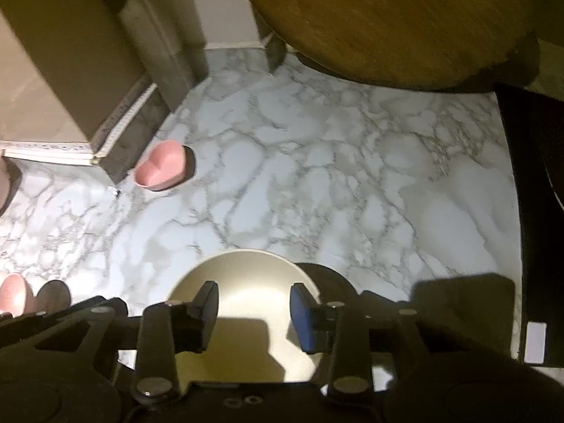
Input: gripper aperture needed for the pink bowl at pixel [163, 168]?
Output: 7.3 centimetres
